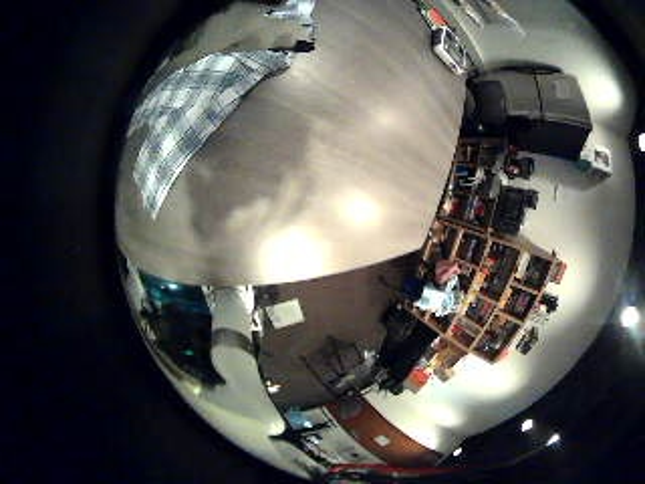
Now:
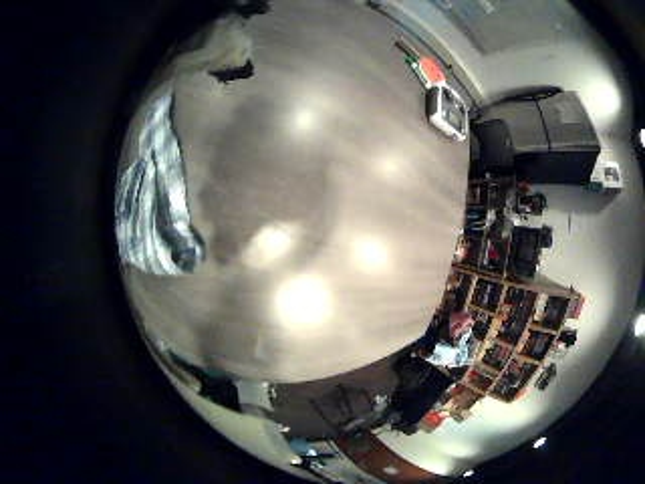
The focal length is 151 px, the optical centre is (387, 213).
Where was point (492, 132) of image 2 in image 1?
[488, 92]
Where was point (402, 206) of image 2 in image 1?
[409, 99]
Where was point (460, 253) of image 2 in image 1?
[447, 207]
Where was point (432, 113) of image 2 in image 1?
[436, 44]
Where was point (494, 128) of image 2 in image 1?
[491, 88]
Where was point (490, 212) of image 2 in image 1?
[480, 170]
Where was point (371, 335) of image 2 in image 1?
[376, 221]
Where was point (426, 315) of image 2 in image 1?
[424, 222]
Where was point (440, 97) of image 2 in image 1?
[443, 34]
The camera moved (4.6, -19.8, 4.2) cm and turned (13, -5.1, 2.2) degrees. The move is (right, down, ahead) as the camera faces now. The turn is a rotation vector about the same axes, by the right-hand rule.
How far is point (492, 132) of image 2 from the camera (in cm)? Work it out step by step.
In image 1: (488, 92)
Lens distortion: too large to triangulate
Depth by eye ≈ 102.5 cm
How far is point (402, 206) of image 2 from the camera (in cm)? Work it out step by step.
In image 1: (409, 99)
Lens distortion: too large to triangulate
Depth by eye ≈ 33.9 cm
